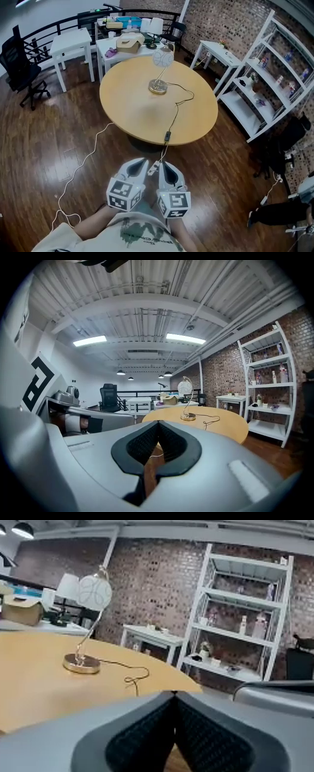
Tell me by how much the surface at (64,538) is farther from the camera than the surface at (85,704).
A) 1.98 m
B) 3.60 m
B
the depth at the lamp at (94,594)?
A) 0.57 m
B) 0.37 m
A
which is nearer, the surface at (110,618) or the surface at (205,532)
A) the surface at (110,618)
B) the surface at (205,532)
B
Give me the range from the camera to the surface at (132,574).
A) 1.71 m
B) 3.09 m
B
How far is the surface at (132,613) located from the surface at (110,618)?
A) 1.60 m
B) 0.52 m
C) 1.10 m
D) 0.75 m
B
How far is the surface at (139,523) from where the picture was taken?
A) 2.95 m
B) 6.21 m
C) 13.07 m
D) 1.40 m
A
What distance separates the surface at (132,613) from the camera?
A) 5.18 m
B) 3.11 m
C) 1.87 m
B
